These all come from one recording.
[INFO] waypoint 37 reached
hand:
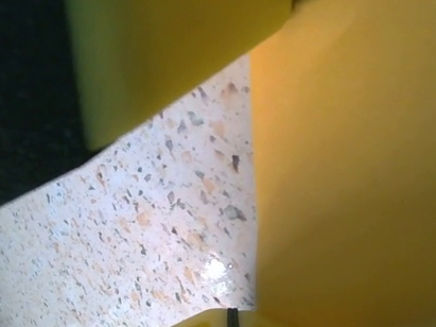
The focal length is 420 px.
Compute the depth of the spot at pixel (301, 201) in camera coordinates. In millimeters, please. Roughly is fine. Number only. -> 72
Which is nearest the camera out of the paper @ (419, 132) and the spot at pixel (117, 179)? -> paper @ (419, 132)
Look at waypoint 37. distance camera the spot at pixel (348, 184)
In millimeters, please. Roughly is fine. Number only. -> 64
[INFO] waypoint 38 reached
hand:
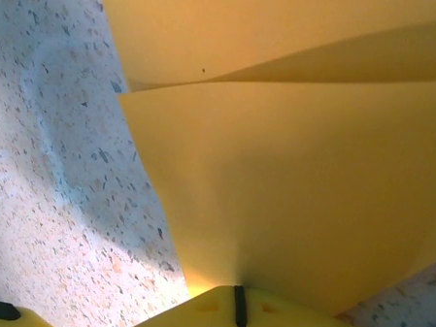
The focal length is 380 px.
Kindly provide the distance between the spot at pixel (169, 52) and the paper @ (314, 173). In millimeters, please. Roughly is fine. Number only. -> 39
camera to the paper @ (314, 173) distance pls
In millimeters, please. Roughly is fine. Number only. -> 64
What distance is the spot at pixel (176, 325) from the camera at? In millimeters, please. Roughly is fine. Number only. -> 71
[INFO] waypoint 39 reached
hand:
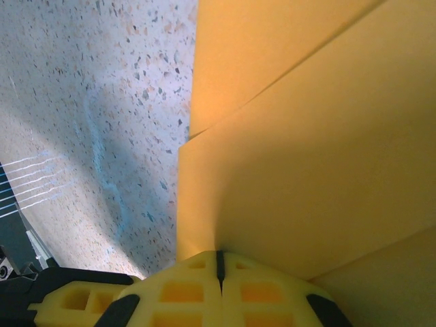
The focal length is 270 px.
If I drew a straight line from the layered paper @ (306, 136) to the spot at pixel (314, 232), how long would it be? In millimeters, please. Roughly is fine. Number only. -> 24
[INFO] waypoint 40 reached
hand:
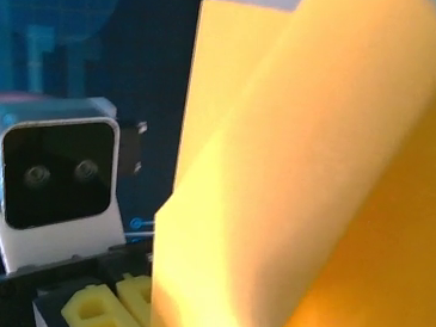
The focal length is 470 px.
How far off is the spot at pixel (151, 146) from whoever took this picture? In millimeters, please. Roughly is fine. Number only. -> 705
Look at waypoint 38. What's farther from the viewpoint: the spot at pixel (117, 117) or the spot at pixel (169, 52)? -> spot at pixel (117, 117)
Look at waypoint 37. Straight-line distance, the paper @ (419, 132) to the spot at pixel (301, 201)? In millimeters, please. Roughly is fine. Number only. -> 24
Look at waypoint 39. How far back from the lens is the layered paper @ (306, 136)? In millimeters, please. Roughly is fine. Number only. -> 56
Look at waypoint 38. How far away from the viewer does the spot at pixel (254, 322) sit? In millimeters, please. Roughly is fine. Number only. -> 71
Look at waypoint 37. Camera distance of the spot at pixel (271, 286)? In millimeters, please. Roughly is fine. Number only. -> 83
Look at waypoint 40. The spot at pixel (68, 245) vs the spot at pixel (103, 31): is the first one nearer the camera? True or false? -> True.
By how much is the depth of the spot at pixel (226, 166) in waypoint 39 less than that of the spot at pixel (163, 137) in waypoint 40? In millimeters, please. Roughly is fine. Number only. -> 631
